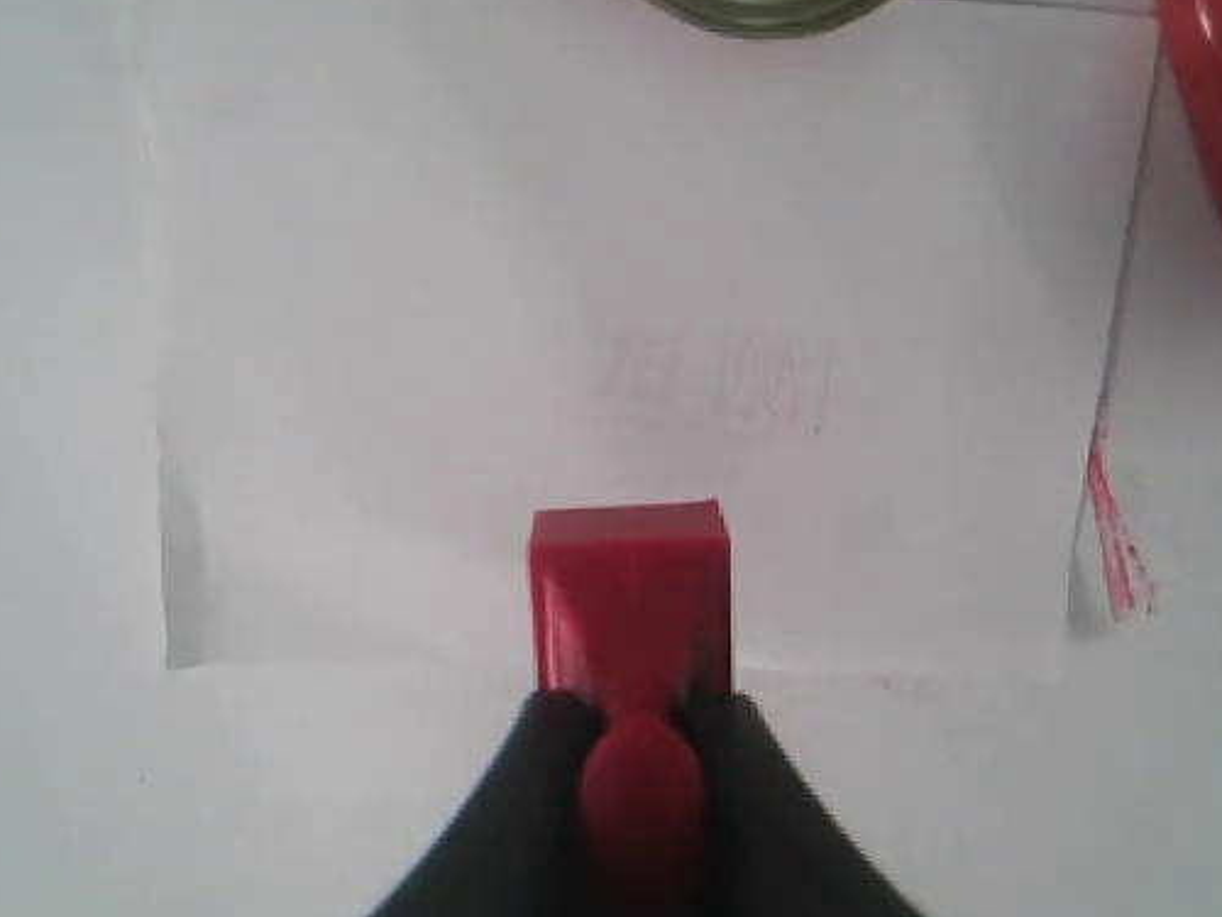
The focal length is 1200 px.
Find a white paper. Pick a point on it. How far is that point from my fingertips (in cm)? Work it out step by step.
Where the fingertips would meet: pixel (638, 780), depth ≈ 12.0 cm
White paper: pixel (519, 243), depth ≈ 17.5 cm
Ahead = object depth − fingertip depth = 17.5 − 12.0 = 5.5 cm
Right of the fingertips ≈ -1.7 cm
Down from the fingertips ≈ -6.3 cm
Straight-line distance = √(ahead² + right² + down²) = √(5.5² + (-1.7)² + (-6.3)²) = 8.5 cm
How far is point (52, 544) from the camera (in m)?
0.181
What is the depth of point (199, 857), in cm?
19.5
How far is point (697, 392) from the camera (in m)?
0.183
